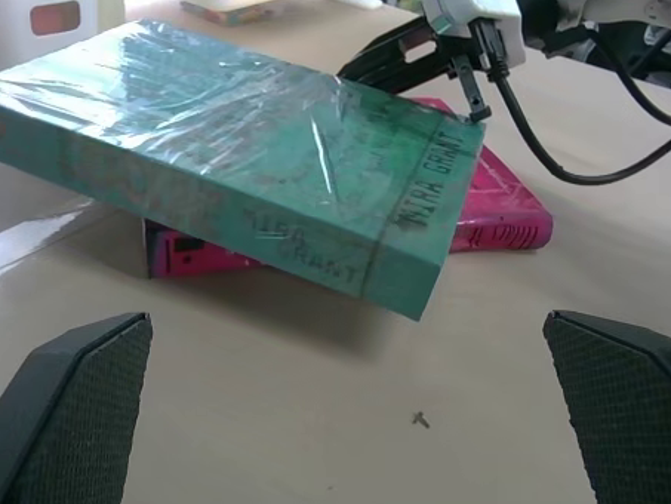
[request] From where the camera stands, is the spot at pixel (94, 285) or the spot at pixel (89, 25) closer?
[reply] The spot at pixel (94, 285).
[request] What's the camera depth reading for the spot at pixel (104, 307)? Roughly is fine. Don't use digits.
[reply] Two hundred fifty-five millimetres.
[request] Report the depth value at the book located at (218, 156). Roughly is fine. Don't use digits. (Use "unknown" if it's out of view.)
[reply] Two hundred forty-four millimetres.
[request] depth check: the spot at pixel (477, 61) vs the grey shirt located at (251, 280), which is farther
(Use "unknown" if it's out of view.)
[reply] unknown
